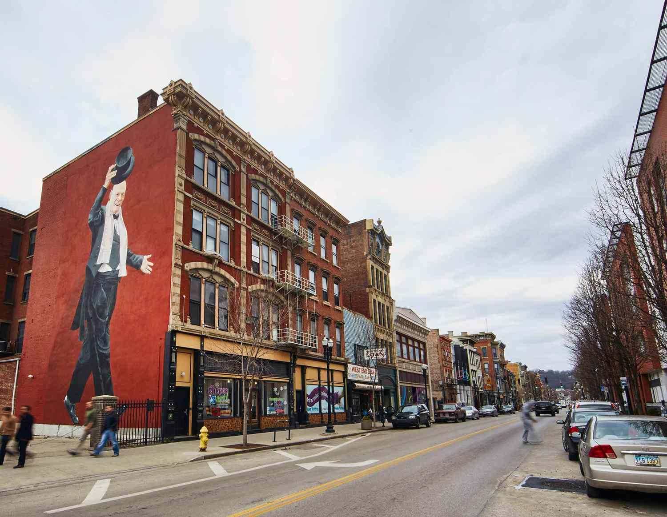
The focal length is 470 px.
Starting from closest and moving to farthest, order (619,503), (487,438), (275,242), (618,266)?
(619,503), (618,266), (487,438), (275,242)

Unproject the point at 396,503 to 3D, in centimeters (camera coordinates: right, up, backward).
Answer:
(105, -406, -779)

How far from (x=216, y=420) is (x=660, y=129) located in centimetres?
2389

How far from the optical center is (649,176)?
1402 centimetres

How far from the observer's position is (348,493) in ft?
28.2

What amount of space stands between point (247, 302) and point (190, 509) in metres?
18.8

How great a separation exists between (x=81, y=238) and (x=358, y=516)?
25.8 metres

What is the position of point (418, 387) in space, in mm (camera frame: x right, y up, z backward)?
(9432, -14358, -52312)

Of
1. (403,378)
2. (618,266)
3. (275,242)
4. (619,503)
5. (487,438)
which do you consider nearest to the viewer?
(619,503)

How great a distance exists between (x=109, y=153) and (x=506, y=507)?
27504 mm

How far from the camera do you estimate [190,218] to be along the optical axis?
23.7 m

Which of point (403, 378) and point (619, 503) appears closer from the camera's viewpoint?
point (619, 503)

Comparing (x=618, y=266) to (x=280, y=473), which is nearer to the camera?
(x=280, y=473)

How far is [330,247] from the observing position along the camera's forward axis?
38.0 meters

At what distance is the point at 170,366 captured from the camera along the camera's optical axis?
2041 cm

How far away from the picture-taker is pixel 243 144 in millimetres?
28312

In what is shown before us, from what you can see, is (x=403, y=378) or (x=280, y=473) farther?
(x=403, y=378)

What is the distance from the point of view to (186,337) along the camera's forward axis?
849 inches

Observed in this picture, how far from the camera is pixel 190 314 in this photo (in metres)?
22.5

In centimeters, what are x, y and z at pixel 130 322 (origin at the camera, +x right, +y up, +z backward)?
(-988, -309, -2281)

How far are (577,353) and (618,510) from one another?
38.9 metres

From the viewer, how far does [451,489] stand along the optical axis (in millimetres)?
9000

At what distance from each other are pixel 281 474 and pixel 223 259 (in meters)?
15.7
